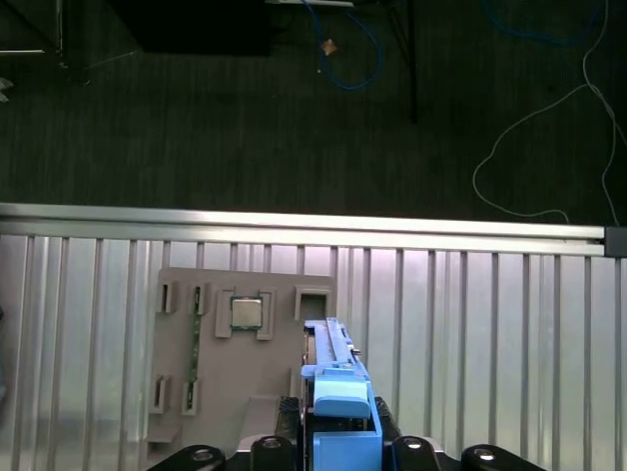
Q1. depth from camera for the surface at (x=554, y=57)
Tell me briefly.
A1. 1.39 m.

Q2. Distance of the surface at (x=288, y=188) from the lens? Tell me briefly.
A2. Somewhere near 1.30 m.

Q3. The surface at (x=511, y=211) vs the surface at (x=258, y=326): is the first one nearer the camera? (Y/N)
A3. N

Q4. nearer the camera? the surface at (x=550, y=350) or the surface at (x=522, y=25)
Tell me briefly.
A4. Should be the surface at (x=550, y=350).

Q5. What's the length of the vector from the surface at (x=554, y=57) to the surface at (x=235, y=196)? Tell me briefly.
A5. Best guess: 1.22 m.

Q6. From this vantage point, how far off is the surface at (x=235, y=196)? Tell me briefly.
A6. Around 1.29 m.

